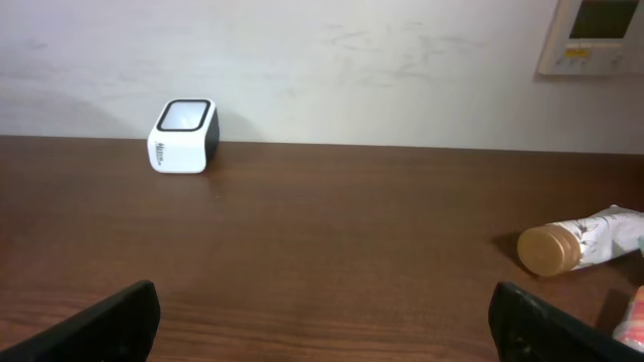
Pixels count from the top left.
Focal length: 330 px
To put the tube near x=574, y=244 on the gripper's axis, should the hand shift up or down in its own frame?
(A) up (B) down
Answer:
(B) down
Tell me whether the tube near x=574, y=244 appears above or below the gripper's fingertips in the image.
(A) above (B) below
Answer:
(A) above
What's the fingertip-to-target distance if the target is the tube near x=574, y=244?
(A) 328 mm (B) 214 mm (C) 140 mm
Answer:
(A) 328 mm
